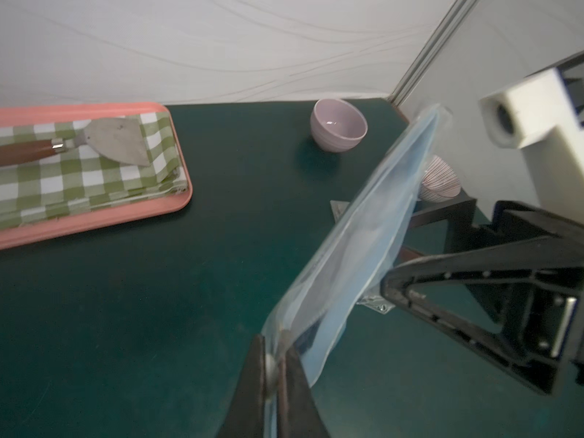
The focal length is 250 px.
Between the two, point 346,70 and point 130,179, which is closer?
point 130,179

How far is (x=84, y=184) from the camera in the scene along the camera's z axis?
1.015 feet

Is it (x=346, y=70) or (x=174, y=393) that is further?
(x=346, y=70)

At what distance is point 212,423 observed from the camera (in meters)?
0.255

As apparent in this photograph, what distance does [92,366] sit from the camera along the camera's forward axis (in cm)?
24.0

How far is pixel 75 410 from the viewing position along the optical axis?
22.1cm

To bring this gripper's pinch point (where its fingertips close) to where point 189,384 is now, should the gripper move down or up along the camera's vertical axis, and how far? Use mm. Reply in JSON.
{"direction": "down", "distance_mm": 121}

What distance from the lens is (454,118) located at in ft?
2.138

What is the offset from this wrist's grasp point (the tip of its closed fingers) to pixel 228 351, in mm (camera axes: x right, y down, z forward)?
(-68, 100, 194)

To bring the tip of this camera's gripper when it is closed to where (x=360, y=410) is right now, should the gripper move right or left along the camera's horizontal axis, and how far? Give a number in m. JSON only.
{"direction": "right", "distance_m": 0.090}

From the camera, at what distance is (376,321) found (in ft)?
1.235

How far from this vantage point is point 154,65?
1.281ft

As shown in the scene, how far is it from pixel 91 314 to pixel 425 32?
2.756 feet

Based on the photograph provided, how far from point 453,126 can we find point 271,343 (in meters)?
0.747

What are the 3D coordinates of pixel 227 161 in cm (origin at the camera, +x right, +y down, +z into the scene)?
(-11.7, -9.6, 42.6)

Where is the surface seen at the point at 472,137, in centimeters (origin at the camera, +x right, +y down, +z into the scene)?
(42.7, -18.3, 62.8)

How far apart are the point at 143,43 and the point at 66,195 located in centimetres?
24.8

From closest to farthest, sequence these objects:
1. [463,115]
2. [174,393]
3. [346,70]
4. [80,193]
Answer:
1. [174,393]
2. [80,193]
3. [346,70]
4. [463,115]

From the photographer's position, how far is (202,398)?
26.2 cm

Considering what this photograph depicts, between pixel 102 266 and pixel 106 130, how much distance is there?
0.193 metres

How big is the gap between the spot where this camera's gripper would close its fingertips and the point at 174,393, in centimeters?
23.4

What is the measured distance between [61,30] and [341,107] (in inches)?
18.57

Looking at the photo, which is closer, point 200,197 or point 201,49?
point 200,197

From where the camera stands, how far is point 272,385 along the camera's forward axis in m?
0.073

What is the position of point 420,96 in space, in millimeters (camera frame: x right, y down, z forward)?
(351, -318, 708)

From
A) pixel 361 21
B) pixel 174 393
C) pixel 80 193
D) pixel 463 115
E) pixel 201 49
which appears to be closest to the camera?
pixel 174 393

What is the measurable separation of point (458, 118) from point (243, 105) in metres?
0.530
